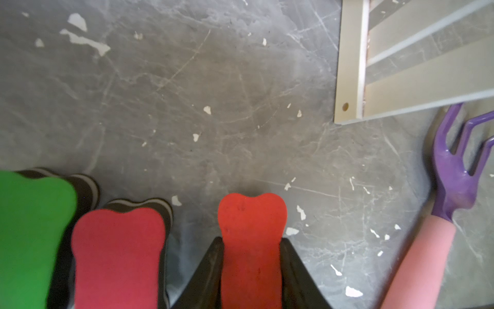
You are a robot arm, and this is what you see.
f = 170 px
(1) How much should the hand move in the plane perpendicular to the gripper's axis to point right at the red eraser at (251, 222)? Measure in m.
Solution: 0.002 metres to the right, 0.014 metres up
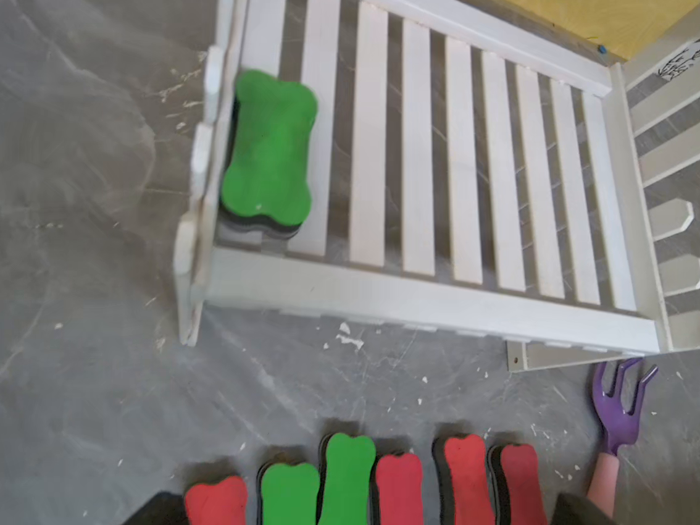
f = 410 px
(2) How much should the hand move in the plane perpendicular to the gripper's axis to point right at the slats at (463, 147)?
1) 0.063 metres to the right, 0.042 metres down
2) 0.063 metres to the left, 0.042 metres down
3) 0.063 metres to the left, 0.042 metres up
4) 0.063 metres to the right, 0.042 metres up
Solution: 4
